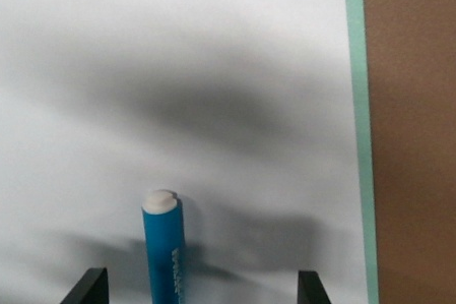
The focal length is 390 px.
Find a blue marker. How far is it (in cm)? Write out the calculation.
Location: (168, 294)
Edges: (150, 289), (184, 286)
Span in pixels = √((184 - 150)² + (289 - 286)²) = 34 px
Physical span ≈ 1.5 cm
Distance from the camera = focal length × physical span / span in pixels = 390 × 1.5 / 34 = 17.2 cm
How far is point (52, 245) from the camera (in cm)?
18.7
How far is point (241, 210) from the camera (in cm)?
18.3
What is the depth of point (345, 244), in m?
0.187
